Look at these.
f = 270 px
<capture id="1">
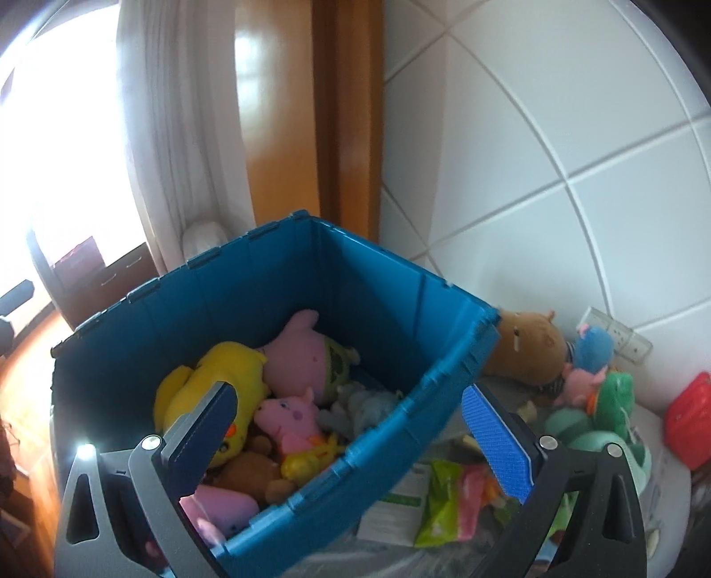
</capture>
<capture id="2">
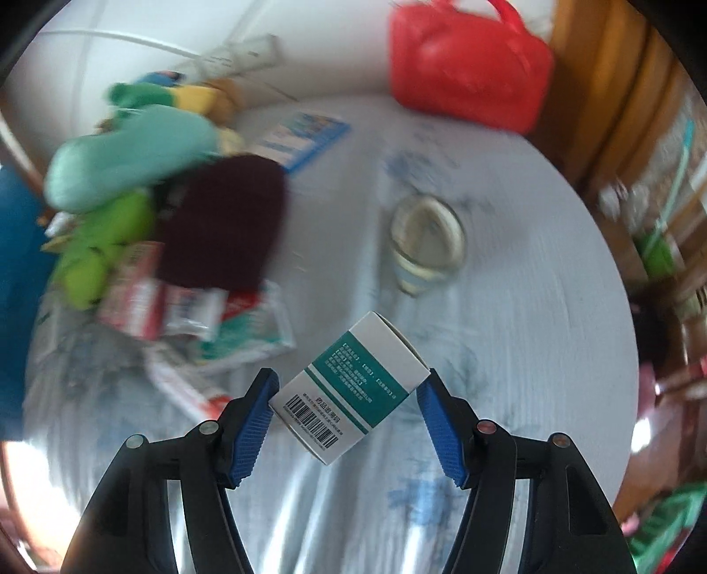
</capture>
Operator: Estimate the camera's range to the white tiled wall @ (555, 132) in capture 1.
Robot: 0.350 m
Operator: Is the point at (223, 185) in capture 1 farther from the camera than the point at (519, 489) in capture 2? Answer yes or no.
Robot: yes
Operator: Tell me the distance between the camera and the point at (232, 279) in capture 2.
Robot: 0.254 m
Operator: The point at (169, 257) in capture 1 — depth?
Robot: 1.064 m
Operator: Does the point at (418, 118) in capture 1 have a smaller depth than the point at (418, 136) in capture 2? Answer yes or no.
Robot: no
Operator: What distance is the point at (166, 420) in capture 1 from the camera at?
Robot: 0.295 m
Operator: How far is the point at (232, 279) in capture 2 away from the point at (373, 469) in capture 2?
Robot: 0.226 m
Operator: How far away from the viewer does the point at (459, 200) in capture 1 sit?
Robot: 0.584 m
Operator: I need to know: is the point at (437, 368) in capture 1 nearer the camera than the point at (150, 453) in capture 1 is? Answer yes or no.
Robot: no
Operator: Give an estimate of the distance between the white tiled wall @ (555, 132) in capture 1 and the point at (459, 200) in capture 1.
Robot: 0.296 m
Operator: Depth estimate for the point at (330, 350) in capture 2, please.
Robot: 0.107 m
